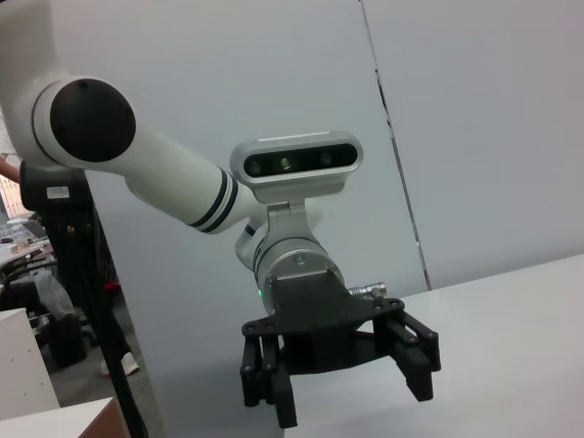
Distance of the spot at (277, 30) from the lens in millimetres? 807 mm
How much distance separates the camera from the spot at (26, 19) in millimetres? 404 mm
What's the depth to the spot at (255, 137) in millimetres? 824 mm
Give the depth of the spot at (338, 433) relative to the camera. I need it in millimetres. 542 mm
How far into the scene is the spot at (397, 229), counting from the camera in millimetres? 844 mm
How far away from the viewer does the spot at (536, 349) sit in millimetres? 600 mm
